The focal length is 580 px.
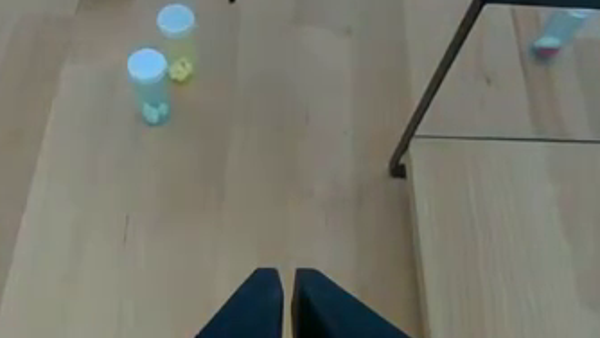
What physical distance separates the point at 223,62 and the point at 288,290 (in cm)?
20.4

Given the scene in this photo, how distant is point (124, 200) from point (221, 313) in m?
0.348

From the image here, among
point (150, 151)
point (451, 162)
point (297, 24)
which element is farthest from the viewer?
point (297, 24)

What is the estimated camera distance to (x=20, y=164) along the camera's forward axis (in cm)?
41.3

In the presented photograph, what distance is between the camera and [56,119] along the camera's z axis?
17.09 inches

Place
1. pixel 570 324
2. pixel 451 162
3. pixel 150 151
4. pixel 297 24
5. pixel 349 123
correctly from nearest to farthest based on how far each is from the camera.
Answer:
pixel 570 324 < pixel 451 162 < pixel 150 151 < pixel 349 123 < pixel 297 24

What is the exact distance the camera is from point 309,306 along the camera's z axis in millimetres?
87

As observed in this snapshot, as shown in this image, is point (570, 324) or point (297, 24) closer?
point (570, 324)

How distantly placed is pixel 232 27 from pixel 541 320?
1.057 feet

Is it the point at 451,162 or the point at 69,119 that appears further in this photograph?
the point at 69,119

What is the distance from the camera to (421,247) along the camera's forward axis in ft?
1.218

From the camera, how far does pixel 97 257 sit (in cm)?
38.7

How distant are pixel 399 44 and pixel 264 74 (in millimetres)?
119

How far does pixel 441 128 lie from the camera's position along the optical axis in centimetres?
47.1

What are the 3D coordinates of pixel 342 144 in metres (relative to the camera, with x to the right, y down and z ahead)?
(0.030, -0.018, 0.454)

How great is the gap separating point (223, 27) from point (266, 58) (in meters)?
0.048

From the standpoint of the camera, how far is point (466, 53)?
511 mm

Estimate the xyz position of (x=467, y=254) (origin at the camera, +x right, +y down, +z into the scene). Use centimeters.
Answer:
(10.2, 5.3, 37.2)

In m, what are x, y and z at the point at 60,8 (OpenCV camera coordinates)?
(-0.208, -0.139, 0.487)

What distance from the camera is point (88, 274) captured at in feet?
1.247

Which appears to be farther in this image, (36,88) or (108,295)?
(36,88)

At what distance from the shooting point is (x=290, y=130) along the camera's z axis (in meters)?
0.455

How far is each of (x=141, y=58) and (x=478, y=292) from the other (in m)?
0.266
